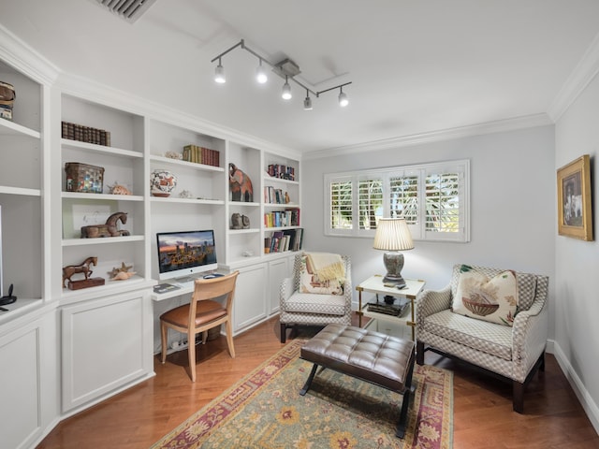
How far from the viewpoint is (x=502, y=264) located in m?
2.90

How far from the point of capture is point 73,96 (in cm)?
198

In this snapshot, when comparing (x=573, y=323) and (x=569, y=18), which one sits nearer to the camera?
(x=569, y=18)

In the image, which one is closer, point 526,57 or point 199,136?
point 526,57

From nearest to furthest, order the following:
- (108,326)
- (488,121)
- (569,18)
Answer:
(569,18) → (108,326) → (488,121)

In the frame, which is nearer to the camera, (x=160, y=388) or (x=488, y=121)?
(x=160, y=388)

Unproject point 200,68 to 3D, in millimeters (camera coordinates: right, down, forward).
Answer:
(-652, -1028, 1794)

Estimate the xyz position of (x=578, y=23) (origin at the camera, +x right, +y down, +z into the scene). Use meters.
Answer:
(1.42, -1.02, 1.38)

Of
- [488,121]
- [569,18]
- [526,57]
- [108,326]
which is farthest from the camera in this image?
[488,121]

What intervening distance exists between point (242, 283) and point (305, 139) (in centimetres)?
195

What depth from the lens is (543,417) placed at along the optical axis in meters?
1.84

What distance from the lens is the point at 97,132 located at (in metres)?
2.12

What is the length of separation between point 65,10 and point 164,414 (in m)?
2.42

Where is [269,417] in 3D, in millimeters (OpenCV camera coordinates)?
(-207, 1316, 1851)

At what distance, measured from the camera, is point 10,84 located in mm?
1679

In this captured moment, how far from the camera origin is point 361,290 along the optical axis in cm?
294

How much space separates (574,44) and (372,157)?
2.20m

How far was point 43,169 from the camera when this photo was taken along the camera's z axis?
177 cm

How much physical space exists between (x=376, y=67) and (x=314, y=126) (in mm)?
1214

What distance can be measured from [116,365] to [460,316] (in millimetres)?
2912

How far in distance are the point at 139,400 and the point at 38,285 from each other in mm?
1084

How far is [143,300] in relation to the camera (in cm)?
225

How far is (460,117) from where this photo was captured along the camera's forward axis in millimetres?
2682
